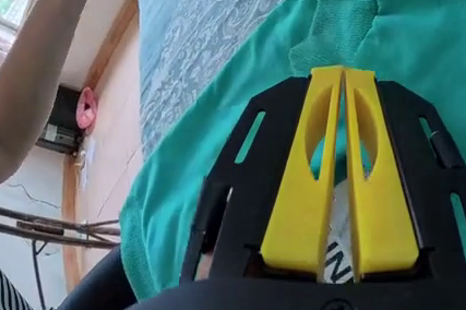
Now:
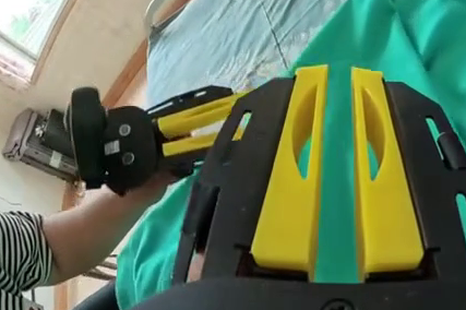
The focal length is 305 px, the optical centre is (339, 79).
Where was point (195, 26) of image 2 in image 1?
out of view
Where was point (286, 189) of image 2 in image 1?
moved
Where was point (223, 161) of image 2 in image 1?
on the gripper
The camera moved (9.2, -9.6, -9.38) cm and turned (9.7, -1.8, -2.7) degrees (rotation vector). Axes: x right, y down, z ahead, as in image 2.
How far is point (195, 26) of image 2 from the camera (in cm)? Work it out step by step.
Same point in image 1: out of view, so can't triangulate
Depth by eye ~ 74.2 cm
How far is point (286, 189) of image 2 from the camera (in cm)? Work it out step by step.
Same point in image 1: it moved, so can't triangulate
Depth by eye ~ 7.2 cm
